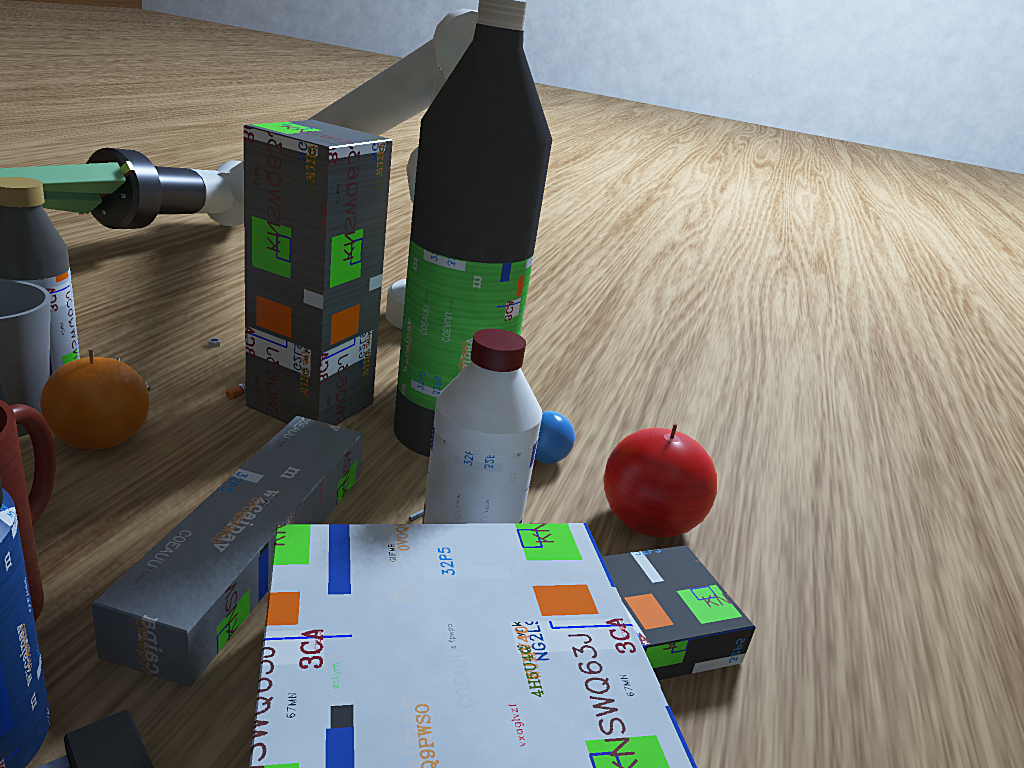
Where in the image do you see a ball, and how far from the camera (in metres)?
(554, 438), 0.565 metres

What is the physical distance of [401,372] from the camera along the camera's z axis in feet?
1.863

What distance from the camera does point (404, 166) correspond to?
148.1 cm

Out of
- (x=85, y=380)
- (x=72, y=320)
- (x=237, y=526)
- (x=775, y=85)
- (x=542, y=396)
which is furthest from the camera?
(x=775, y=85)

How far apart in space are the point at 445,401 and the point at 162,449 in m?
0.229

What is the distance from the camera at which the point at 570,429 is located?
575 millimetres

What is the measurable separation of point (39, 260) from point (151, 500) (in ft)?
0.637

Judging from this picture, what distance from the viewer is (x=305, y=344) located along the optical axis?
0.547 meters

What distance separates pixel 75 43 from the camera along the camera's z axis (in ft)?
7.870

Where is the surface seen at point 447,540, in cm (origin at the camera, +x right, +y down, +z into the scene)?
(-3.2, 7.9, 38.6)

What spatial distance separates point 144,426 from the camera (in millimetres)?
554

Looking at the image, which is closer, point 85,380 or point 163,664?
point 163,664

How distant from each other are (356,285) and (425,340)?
6.9 cm

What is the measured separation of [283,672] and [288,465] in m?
0.192

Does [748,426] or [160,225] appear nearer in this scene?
[748,426]

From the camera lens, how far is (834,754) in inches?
15.08

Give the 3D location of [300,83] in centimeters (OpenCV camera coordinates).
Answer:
(-64.3, -91.4, 233.2)

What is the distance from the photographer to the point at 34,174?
2.306 feet
